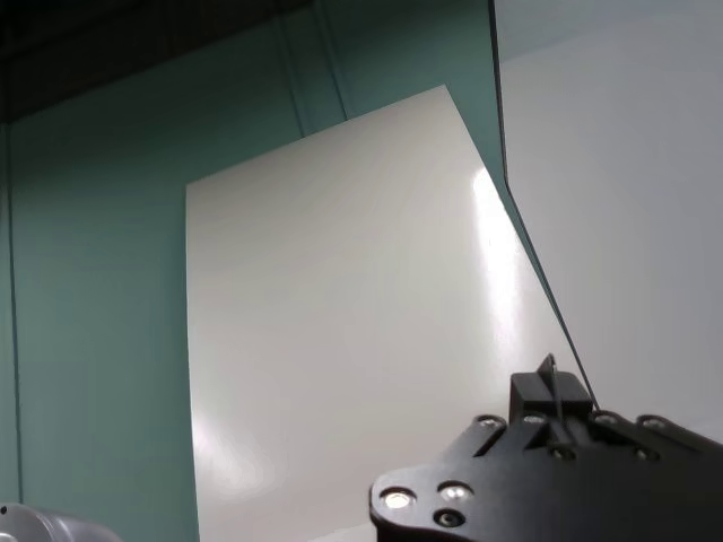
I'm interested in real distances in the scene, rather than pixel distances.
<question>Distance from the point at (212, 325) to the point at (46, 398)?</question>
<answer>2.0 ft.</answer>
<question>Distance from the point at (681, 166) to the point at (115, 303)?</question>
<answer>5.5 ft.</answer>
<question>Distance from the point at (428, 235) to the point at (392, 343)?</question>
<answer>1.0 ft.</answer>
<question>How far back from the point at (212, 325) is the point at (115, 303) along the optical axis?</question>
<answer>0.9 ft.</answer>
<question>Okay, the point at (46, 398) versus the point at (681, 166): which one's closer to the camera?</question>
<answer>The point at (681, 166).</answer>
